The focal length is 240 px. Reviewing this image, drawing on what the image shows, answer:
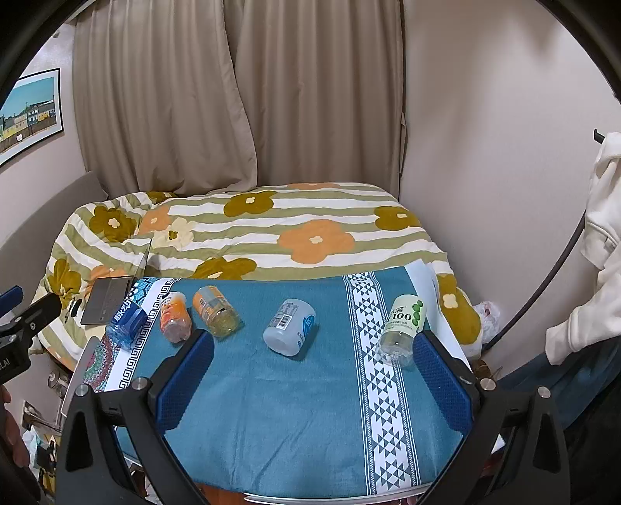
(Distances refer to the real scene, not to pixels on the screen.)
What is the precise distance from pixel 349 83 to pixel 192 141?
40.48 inches

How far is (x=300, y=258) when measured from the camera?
0.840 meters

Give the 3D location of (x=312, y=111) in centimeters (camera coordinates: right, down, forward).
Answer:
(1.3, -92.2, 123.4)

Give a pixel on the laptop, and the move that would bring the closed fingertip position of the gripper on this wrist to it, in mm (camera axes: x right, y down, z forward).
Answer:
[110,293], offset (-799, 80, 571)

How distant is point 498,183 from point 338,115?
1.032 metres

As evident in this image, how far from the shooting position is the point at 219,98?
1.055 metres

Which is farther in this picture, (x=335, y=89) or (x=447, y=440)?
(x=335, y=89)

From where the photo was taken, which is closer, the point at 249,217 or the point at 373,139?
the point at 249,217

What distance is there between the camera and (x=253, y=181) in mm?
1304

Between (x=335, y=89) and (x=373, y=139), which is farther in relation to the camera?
(x=373, y=139)

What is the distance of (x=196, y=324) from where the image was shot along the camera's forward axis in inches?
15.91

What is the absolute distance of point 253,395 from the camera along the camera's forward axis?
11.98 inches

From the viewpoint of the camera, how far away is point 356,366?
33.8cm

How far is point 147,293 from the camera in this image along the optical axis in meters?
0.467

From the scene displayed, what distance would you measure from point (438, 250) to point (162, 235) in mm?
1217

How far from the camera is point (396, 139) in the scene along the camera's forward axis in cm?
128.9

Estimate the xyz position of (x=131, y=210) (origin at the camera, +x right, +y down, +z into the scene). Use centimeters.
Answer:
(-112.6, -33.4, 116.7)

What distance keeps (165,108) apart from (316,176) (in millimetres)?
1147
